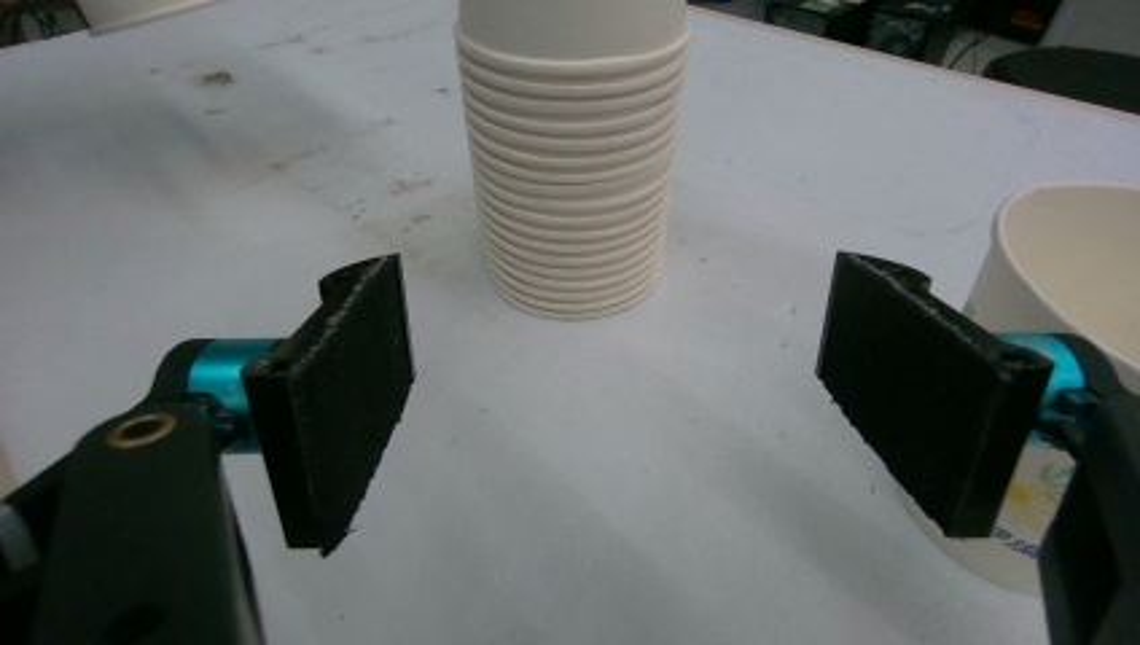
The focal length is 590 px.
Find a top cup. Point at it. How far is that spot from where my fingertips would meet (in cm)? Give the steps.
Where the fingertips would meet: pixel (615, 355), depth ≈ 11.2 cm
Top cup: pixel (539, 30), depth ≈ 15.2 cm
Forward = object depth − fingertip depth = 15.2 − 11.2 = 4.0 cm
Right of the fingertips ≈ -1.7 cm
Down from the fingertips ≈ -8.2 cm
Straight-line distance = √(forward² + right² + down²) = √(4.0² + (-1.7)² + (-8.2)²) = 9.3 cm
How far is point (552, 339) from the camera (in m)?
0.211
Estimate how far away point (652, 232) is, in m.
0.208
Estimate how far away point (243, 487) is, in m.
0.169
